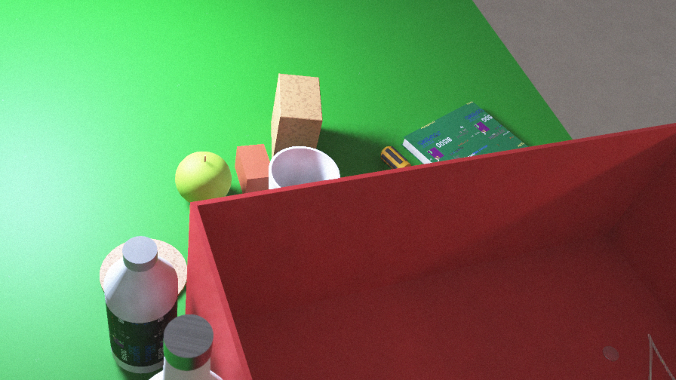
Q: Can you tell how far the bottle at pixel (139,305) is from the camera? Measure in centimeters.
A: 62.3
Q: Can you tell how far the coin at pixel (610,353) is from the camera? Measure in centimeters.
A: 83.4
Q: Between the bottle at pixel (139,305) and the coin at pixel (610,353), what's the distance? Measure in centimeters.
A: 56.0
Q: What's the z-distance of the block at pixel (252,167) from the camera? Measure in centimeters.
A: 87.8
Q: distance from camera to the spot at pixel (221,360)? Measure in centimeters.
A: 57.3
